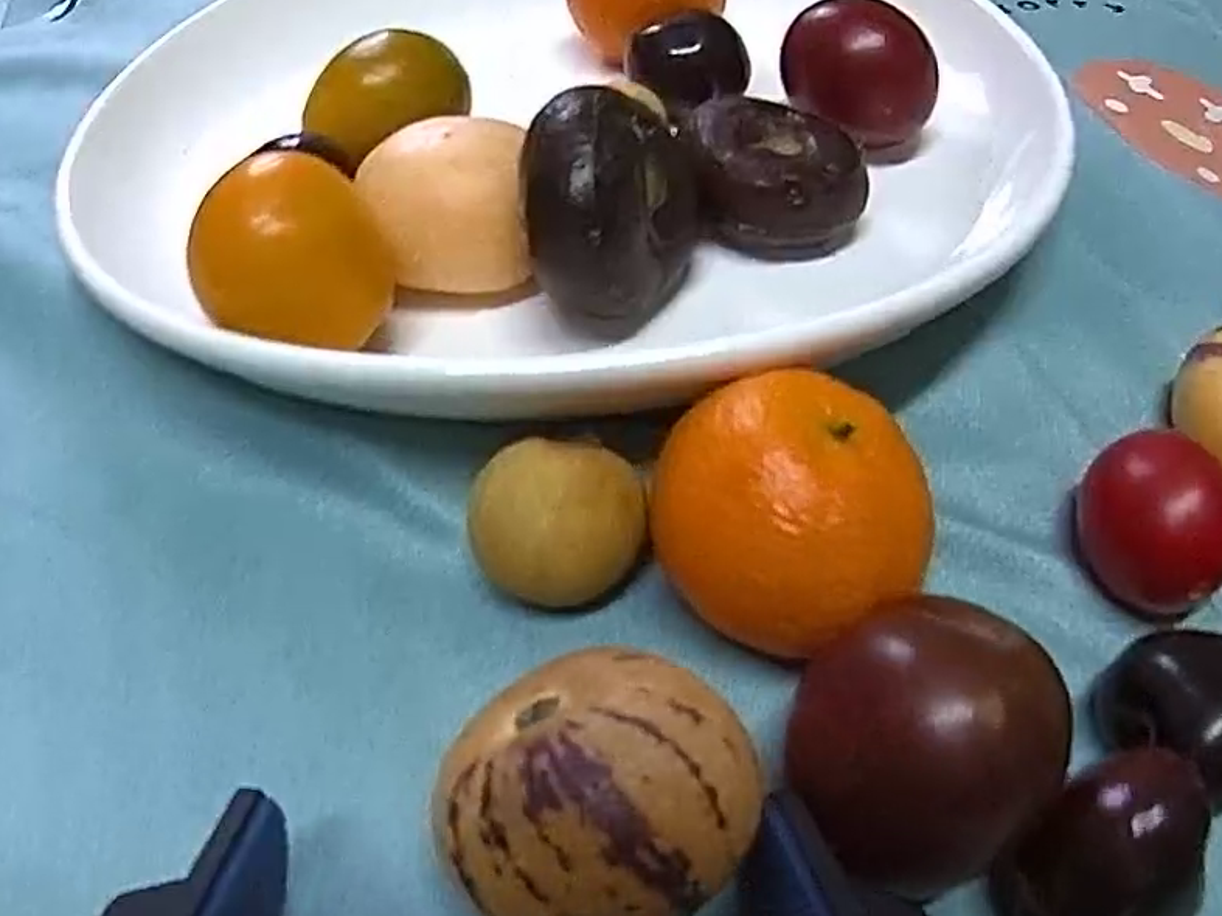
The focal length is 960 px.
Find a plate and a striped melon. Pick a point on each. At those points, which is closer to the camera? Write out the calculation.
Plate: pixel (1011, 229), depth ≈ 15.1 cm
Striped melon: pixel (595, 803), depth ≈ 9.9 cm
Comparison: 9.9 < 15.1
Answer: striped melon
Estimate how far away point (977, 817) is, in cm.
10.1
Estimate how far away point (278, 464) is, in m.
0.178
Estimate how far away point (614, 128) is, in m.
0.159
